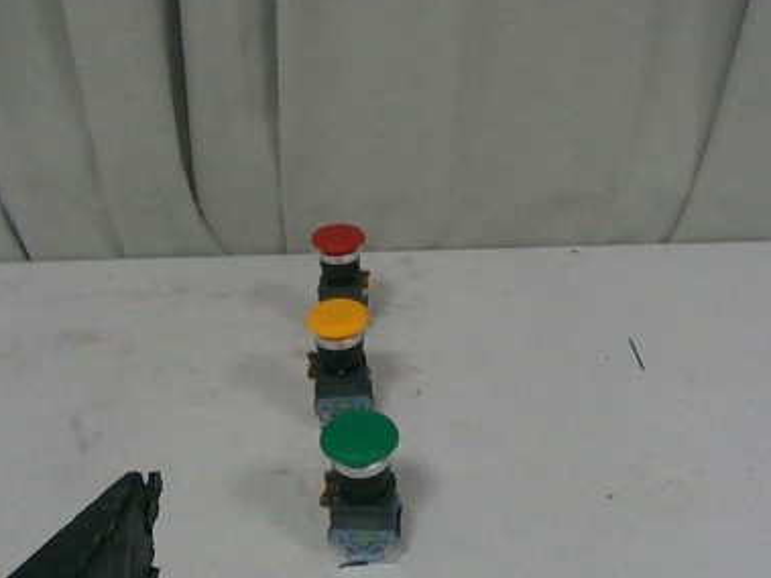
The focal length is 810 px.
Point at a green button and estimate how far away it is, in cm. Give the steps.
Location: (359, 438)
Edges: (320, 439), (397, 439)
Apparent size = 397 - 320 = 77 px
Physical size: about 3.7 cm
Distance from the camera = focal length * physical size / apparent size = 810 * 3.7 / 77 = 38.9 cm
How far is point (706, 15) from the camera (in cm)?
57.8
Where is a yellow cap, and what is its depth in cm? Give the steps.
Location: (336, 320)
Edges: (308, 319), (369, 319)
Apparent size = 369 - 308 = 61 px
Physical size: about 3.6 cm
Distance from the camera = focal length * physical size / apparent size = 810 * 3.6 / 61 = 47.8 cm
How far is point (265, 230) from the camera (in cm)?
68.7
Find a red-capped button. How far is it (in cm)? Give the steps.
Location: (336, 239)
Edges: (312, 240), (363, 240)
Apparent size = 363 - 312 = 51 px
Physical size: about 3.6 cm
Distance from the camera = focal length * physical size / apparent size = 810 * 3.6 / 51 = 57.2 cm
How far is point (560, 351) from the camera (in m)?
0.57
